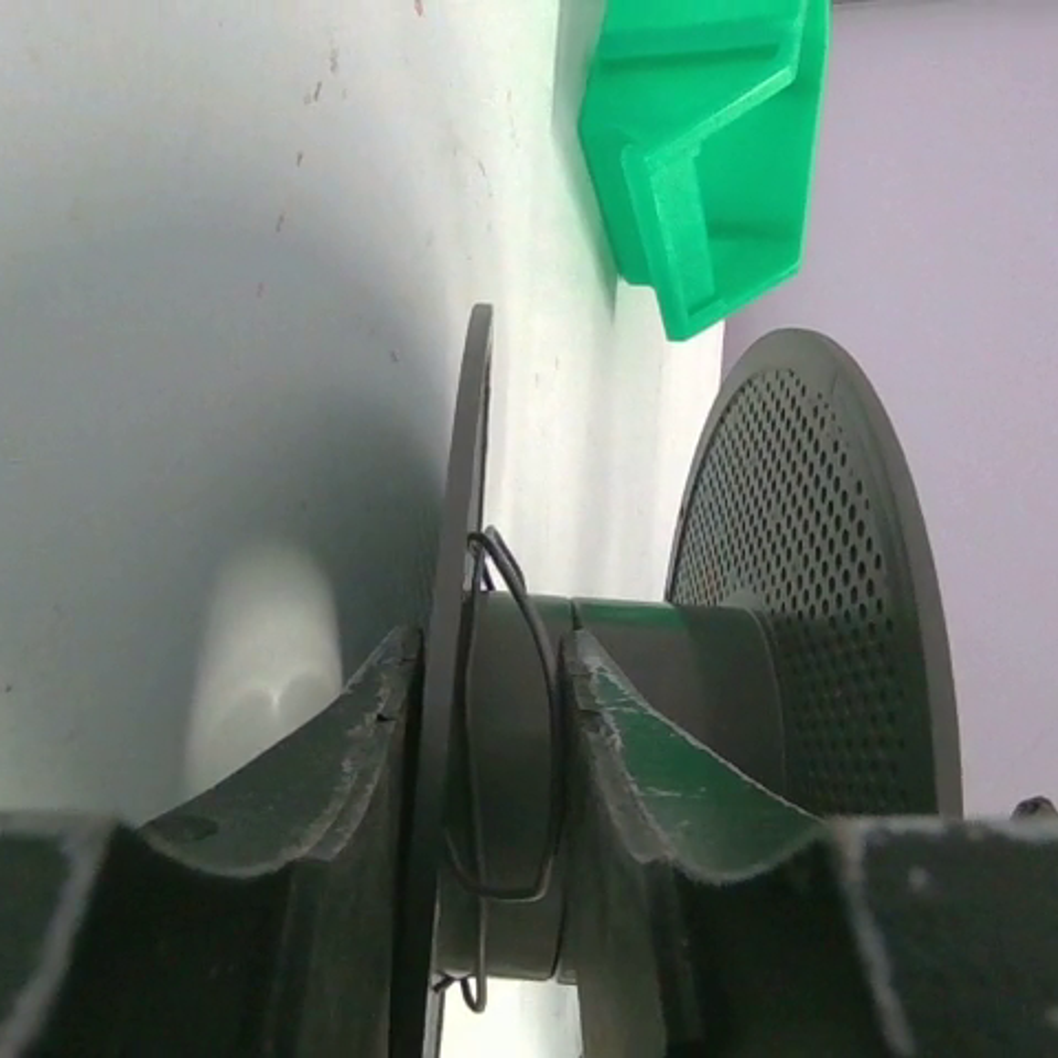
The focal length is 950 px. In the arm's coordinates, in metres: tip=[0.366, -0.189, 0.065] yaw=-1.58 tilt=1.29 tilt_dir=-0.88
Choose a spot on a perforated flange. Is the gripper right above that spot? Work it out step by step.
Perforated flange: pixel (799, 541)
Spot straight below the gripper: (162, 610)
Error right in the picture ≈ 0.051 m
Error up in the picture ≈ 0.010 m
Picture right, in the arm's axes = (cos(yaw), sin(yaw)) = (cos(-1.58), sin(-1.58)) = (-0.009, -1.000)
Picture up, in the arm's axes = (-sin(yaw), cos(yaw)) = (1.000, -0.009)
Move = error right × picture right + error up × picture up = 0.051 × (-0.009, -1.000) + 0.010 × (1.000, -0.009) = (0.010, -0.051) m
Target = tip + move = (0.366, -0.189) + (0.010, -0.051) = (0.376, -0.240) m
Length of the move = √(0.010² + (-0.051)²) = 0.052 m
Lined up (within 0.02 m)? 0.052 ≥ 0.02, so no
